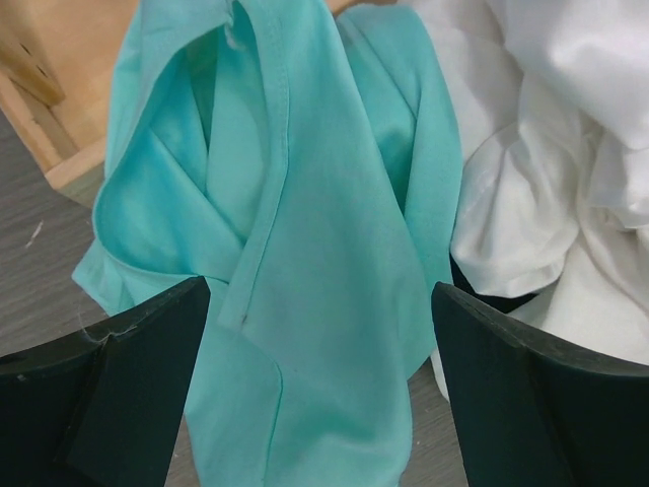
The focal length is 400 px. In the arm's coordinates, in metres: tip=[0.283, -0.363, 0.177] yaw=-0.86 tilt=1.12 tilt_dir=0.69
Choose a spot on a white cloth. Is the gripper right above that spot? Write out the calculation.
White cloth: at (549, 75)
Spot straight below the gripper: (315, 302)
Gap right in the image ≈ 0.075 m
Gap up in the image ≈ 0.067 m
Image right, in the arm's axes = (cos(yaw), sin(yaw)) = (cos(-0.86), sin(-0.86)) = (0.652, -0.758)
Image up, in the arm's axes = (-sin(yaw), cos(yaw)) = (0.758, 0.652)
Move = gap right · image right + gap up · image up = 0.075 · (0.652, -0.758) + 0.067 · (0.758, 0.652) = (0.100, -0.013) m
Target = tip + move = (0.283, -0.363) + (0.100, -0.013) = (0.383, -0.376) m
Distance to move = √(0.100² + (-0.013)²) = 0.101 m
Lined up (within 0.02 m)? 0.101 ≥ 0.02, so no
